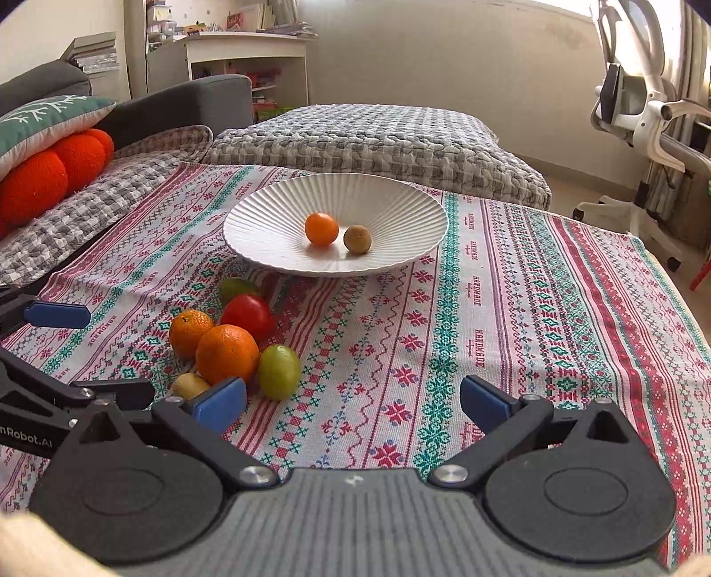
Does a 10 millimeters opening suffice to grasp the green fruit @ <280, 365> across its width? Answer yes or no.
no
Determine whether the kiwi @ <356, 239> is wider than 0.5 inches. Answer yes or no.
yes
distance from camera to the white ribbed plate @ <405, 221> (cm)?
~32.0 centimeters
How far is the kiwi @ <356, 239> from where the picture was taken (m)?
~0.295 meters
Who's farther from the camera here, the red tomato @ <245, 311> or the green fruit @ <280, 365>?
the red tomato
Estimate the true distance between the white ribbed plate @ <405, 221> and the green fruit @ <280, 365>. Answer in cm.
~20.2 centimeters
